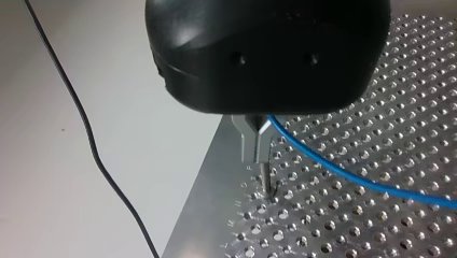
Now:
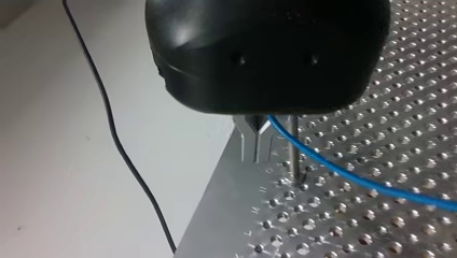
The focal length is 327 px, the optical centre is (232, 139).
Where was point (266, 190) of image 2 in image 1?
[241, 204]
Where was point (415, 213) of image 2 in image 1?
[370, 223]
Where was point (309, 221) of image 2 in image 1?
[279, 233]
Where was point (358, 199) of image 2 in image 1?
[321, 211]
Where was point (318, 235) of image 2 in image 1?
[286, 245]
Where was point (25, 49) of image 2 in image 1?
out of view
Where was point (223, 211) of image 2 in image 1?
[202, 224]
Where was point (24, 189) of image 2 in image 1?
out of view
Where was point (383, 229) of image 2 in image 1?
[342, 238]
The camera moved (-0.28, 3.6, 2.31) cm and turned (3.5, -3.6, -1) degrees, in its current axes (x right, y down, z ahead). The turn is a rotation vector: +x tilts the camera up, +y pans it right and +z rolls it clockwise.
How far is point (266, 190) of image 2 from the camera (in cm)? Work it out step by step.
In image 1: (241, 204)
Lens distortion: small
Corrected for the turn = (241, 204) rotated by (-3.5, 3.6, 1) degrees = (261, 226)
Parallax in y = 226 - 190 = 36 px
Pixels from centre = 226 - 139 = 87 px
Depth = (focal length × move down - pixels from centre × move ahead) / parallax = (327 × 3.6 - 87 × 2.31) / 36 = (1177.2 - 200.97) / 36 = 976.23 / 36 = 27.1 cm
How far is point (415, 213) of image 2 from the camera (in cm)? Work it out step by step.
In image 1: (370, 223)
Lens distortion: small
Corrected for the turn = (370, 223) rotated by (-3.5, 3.6, 1) degrees = (396, 250)
Parallax in y = 250 - 213 = 37 px
Pixels from centre = 250 - 139 = 111 px
Depth = (focal length × move down - pixels from centre × move ahead) / parallax = (327 × 3.6 - 111 × 2.31) / 37 = (1177.2 - 256.41) / 37 = 920.79 / 37 = 24.9 cm
